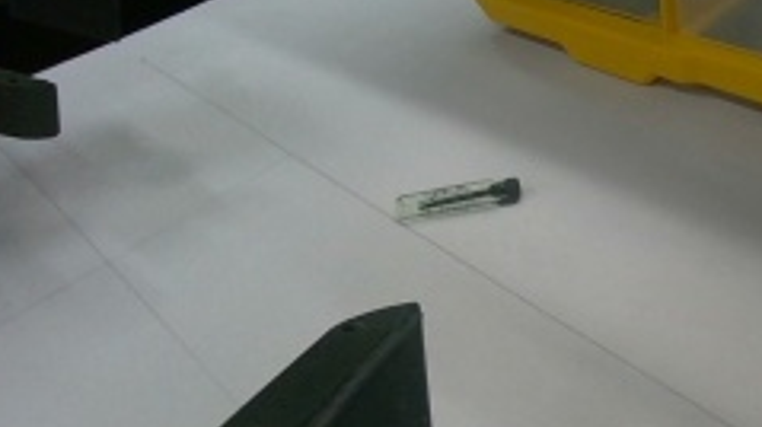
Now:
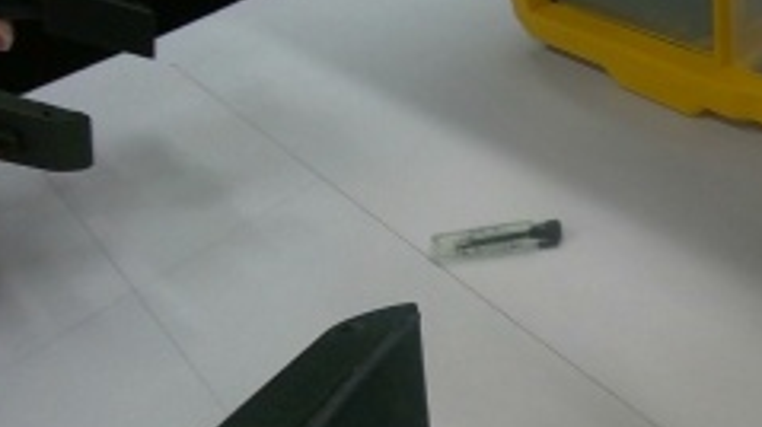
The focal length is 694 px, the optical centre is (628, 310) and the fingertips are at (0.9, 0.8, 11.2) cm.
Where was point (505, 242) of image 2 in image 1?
[467, 201]
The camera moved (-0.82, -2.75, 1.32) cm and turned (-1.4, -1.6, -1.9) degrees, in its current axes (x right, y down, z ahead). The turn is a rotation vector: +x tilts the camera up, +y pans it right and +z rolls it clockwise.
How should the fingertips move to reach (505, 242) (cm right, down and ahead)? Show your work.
Same point in image 1: (467, 201)
Lens distortion: small
With the camera's turn undone = (467, 201) rotated by (1.4, 1.6, 1.9) degrees = (491, 179)
Parallax in y = 179 - 242 = -63 px
Pixels from centre = 179 - 310 = -131 px
Depth = (focal length * move down - pixels from centre * move ahead) / parallax = (694 * (-2.75) - (-131) * 1.32) / (-63) = (-1908.5 - (-172.92)) / (-63) = -1735.58 / (-63) = 27.5 cm
Right of the camera = (x - centre x) * depth / focal length = (505 - 628) * 27.5 / 694 = -4.9 cm
Down from the camera = (y - centre y) * depth / focal length = (242 - 310) * 27.5 / 694 = -2.7 cm
Offset = (right, down, depth) - fingertips = (-4.9, -2.7, 27.5) - (0.9, 0.8, 11.2) = (-5.8, -3.5, 16.3) cm
Would closing now pinch that exact spot? no
